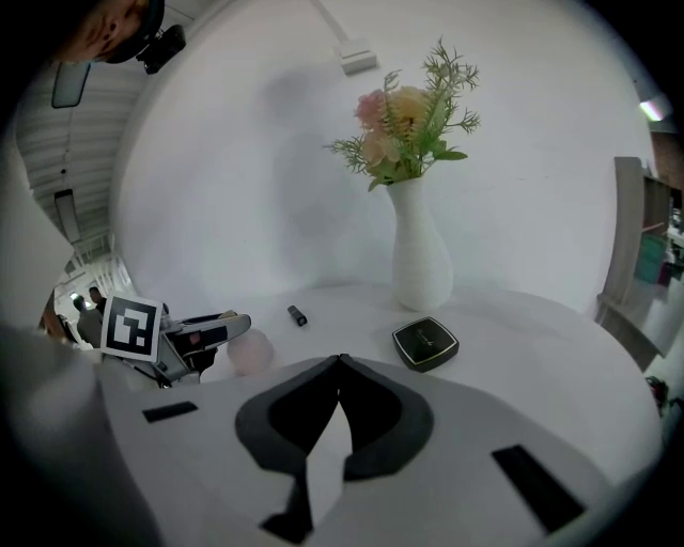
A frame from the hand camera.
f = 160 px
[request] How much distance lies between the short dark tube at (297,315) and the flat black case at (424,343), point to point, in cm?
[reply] 24.4 cm.
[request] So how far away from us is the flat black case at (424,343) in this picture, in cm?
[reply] 17.0 cm.
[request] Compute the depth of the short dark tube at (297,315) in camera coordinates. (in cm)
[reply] 32.3 cm.
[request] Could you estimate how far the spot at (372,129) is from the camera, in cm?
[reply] 13.4 cm.
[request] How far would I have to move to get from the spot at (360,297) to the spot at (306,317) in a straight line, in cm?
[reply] 12.9 cm.
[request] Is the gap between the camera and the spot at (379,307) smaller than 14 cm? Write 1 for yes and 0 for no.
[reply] 0
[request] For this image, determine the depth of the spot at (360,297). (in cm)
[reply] 35.5 cm.
